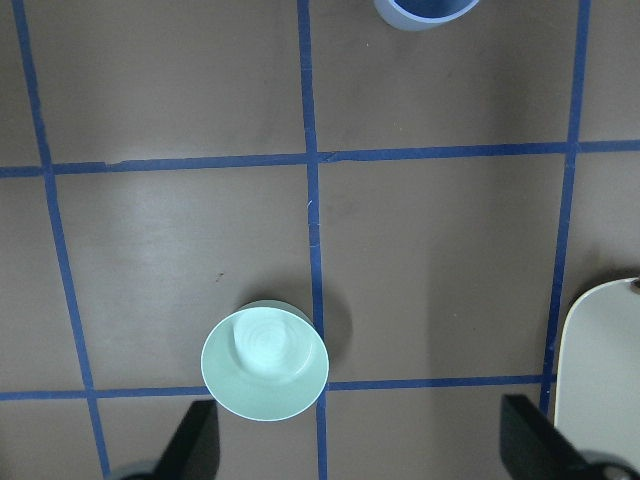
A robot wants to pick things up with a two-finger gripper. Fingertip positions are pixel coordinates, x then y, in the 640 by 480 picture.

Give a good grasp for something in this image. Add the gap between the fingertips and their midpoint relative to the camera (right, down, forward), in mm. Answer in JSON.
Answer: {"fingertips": [[198, 336], [235, 344]], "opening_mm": 37, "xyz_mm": [-103, 99, 459]}

